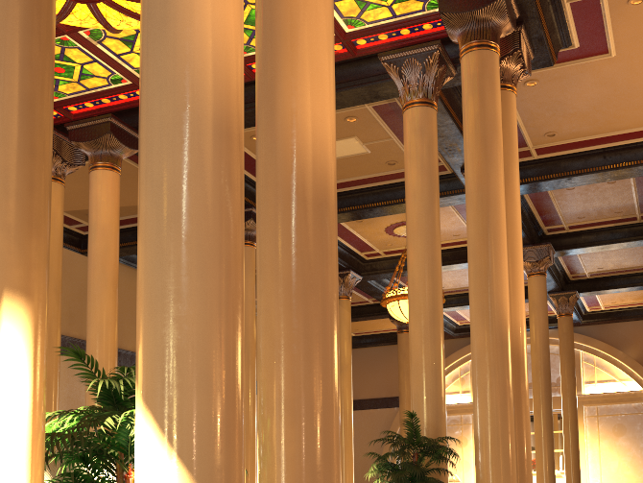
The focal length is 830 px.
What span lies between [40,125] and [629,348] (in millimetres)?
21934

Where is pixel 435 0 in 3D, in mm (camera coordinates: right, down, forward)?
(1090, -2319, 8676)

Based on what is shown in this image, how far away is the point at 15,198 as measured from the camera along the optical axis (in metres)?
3.15

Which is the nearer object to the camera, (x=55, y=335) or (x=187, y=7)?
(x=187, y=7)

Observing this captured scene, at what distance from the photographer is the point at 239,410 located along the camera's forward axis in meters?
2.67

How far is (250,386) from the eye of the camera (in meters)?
12.7

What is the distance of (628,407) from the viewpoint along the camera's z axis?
873 inches

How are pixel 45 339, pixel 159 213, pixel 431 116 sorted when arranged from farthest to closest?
pixel 431 116 > pixel 45 339 > pixel 159 213

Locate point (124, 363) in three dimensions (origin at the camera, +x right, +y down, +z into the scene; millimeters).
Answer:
(-3777, 2349, 16213)

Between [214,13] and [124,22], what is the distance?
5546 millimetres

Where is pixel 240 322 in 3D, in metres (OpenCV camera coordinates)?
(-0.26, 0.26, 2.76)

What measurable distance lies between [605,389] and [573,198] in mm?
10429

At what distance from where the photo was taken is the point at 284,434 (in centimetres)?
328

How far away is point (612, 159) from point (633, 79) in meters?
2.08

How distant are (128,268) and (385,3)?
9699 mm

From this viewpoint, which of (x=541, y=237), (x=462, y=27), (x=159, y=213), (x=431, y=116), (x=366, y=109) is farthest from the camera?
(x=541, y=237)

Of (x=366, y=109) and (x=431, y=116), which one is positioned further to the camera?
(x=366, y=109)

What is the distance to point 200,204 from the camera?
2.76 meters

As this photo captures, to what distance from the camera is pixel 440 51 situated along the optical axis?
8842 millimetres

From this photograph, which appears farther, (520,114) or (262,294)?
(520,114)

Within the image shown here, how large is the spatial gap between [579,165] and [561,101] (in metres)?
1.82

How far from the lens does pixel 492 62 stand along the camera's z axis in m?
7.82

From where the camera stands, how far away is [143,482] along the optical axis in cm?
255
